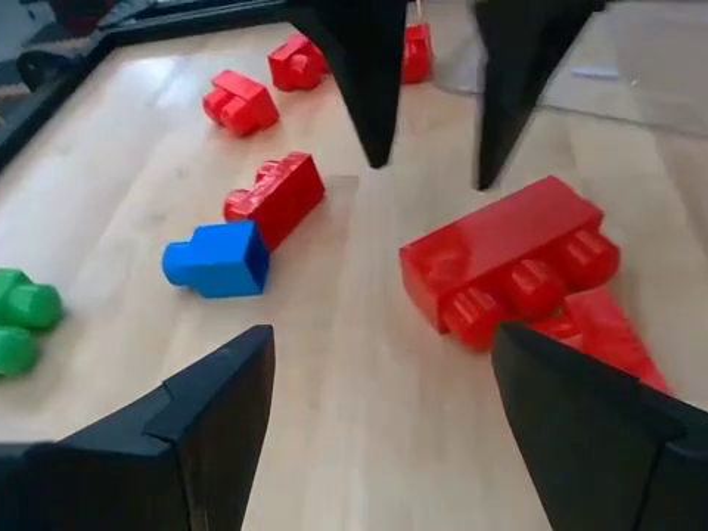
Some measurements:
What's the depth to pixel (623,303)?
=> 9 inches
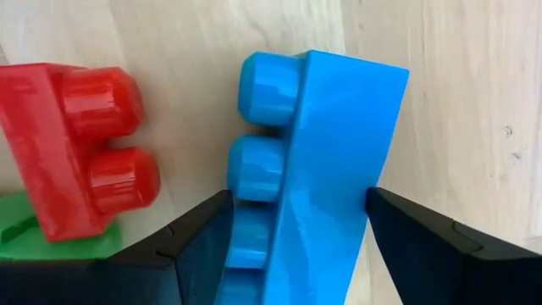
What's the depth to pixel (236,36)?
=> 4 inches
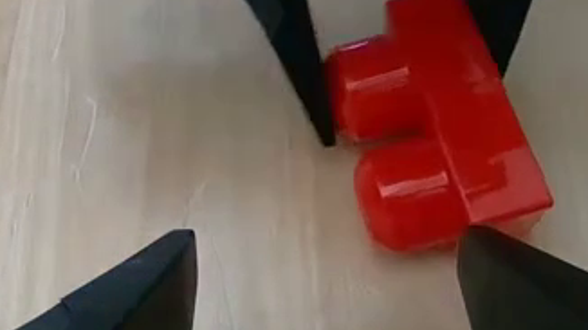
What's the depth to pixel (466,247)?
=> 4 inches
